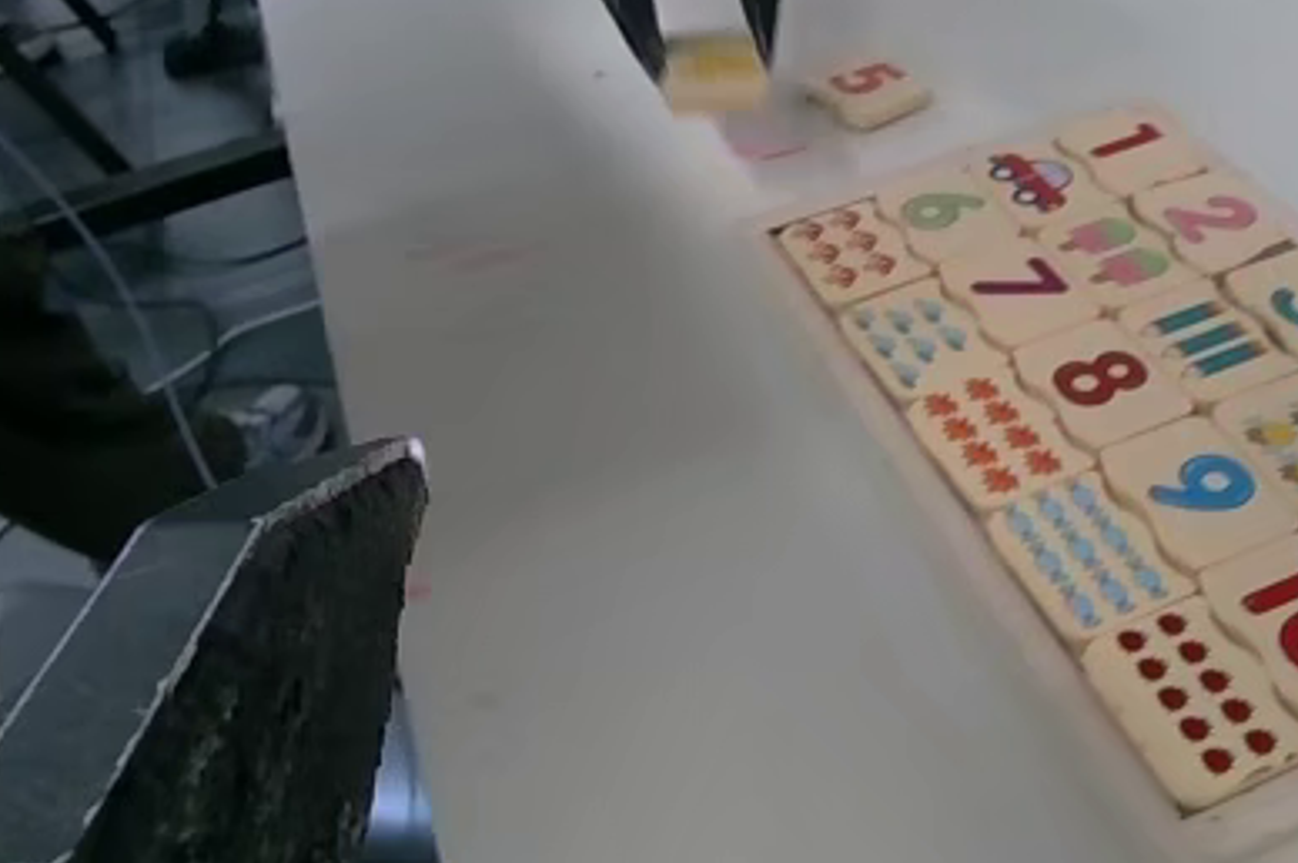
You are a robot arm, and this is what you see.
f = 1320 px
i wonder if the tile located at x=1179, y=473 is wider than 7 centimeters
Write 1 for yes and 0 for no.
0

